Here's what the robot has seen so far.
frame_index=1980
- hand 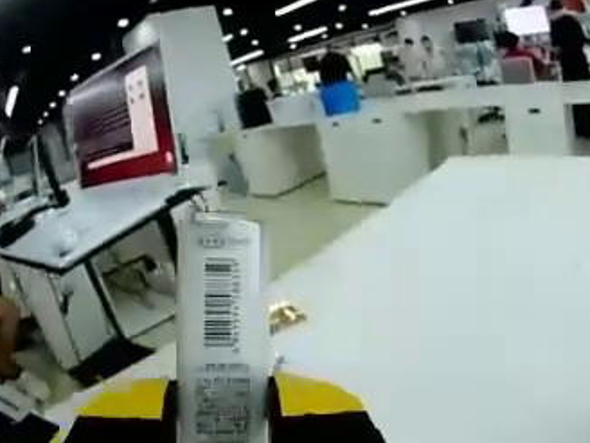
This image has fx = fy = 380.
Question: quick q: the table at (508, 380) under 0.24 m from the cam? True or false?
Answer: False.

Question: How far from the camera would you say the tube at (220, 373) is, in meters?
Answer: 0.10 m.

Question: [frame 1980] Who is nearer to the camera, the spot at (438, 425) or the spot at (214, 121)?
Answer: The spot at (438, 425).

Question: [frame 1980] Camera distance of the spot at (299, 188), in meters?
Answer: 4.05 m.

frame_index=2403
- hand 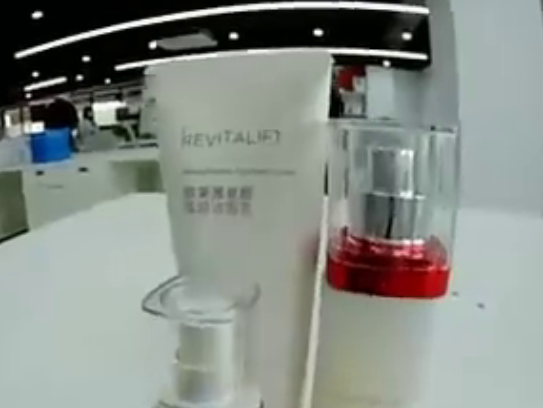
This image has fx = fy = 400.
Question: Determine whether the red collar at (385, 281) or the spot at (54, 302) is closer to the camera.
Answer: The red collar at (385, 281).

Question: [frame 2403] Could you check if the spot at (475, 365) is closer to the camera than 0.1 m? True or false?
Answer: False.

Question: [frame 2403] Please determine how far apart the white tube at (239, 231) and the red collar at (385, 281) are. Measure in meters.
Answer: 0.05 m.

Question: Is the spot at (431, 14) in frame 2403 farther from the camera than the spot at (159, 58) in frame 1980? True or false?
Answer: True.

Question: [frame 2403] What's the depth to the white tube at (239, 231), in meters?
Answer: 0.12 m.

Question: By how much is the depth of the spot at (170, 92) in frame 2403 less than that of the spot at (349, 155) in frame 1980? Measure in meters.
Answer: 2.88 m.

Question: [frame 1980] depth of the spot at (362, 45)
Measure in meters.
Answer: 5.27 m.

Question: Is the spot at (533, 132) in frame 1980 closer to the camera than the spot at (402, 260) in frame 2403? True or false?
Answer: False.

